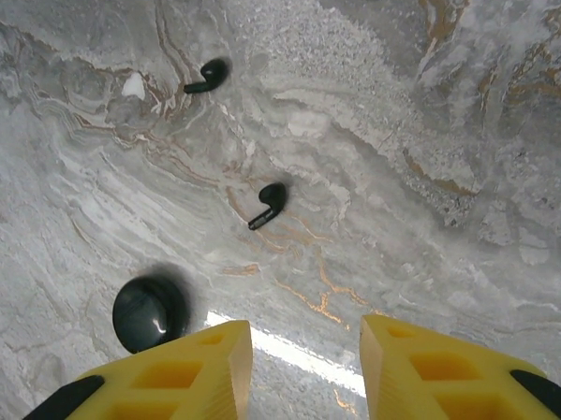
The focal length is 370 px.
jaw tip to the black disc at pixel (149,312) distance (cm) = 15
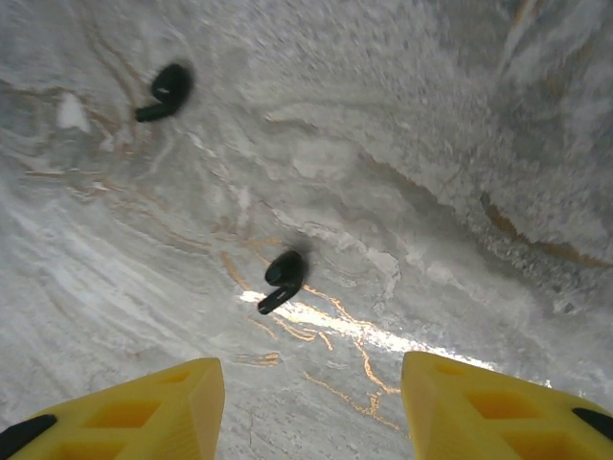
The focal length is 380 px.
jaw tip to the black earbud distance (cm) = 5
